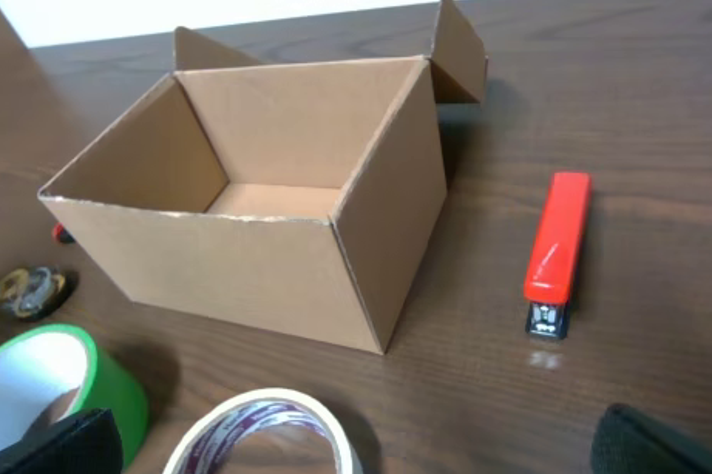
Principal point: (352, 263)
From the spot where the gripper fingertips meet, where is the green roll? I want three numbers in centimetres, along the camera axes x right, y down, z forward.
Answer: (-17.7, 2.7, 19.8)
